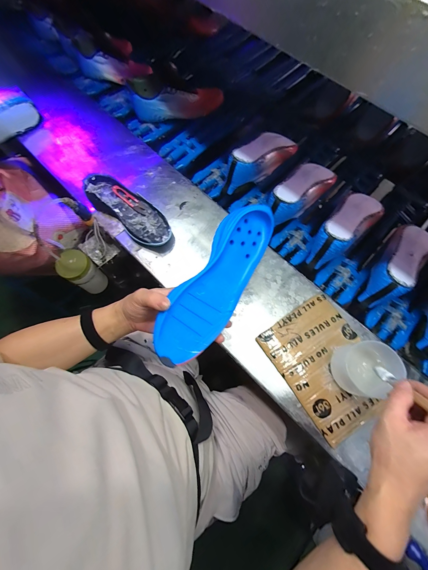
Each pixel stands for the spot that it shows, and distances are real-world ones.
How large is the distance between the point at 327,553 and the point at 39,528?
302 millimetres

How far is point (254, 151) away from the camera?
1.941 feet

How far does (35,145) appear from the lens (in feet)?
2.211

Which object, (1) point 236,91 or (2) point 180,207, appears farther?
(1) point 236,91

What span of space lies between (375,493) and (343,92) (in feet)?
3.204

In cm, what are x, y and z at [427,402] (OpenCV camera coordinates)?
(25.3, 13.9, 27.8)

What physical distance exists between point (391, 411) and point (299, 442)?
2.550 feet

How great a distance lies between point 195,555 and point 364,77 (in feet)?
5.318

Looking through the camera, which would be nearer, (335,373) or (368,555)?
(368,555)

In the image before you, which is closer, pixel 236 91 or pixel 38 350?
pixel 38 350

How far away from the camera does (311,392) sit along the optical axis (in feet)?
1.450

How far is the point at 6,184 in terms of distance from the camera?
0.713m

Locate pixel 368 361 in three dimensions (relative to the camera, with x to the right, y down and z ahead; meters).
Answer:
(0.282, 0.140, 0.428)

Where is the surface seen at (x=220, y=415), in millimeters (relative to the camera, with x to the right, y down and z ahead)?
(15, 298, 535)

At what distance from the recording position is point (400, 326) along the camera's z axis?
0.538m

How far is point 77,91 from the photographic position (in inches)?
30.68

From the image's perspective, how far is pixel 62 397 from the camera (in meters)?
0.255

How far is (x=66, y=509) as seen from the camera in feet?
0.568

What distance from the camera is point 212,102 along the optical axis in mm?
712

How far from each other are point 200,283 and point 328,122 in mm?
753

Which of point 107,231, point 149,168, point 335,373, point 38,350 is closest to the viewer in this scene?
point 38,350

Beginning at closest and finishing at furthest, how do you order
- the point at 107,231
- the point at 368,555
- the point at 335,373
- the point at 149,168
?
1. the point at 368,555
2. the point at 335,373
3. the point at 107,231
4. the point at 149,168

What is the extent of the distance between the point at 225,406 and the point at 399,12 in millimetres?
662
